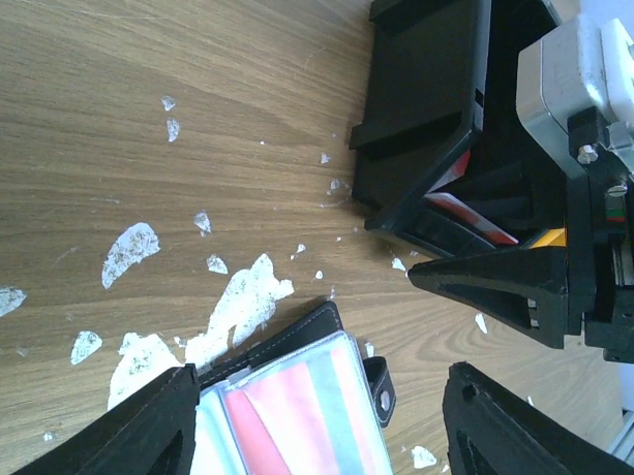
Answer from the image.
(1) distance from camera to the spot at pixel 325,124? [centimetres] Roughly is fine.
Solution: 22 centimetres
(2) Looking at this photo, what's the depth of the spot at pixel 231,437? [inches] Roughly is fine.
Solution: 6 inches
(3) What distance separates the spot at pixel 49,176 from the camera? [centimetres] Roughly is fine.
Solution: 13 centimetres
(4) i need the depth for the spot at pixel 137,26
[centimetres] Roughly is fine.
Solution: 16 centimetres
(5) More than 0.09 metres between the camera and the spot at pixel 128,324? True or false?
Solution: true
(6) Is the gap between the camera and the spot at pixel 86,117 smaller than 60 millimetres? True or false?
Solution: false
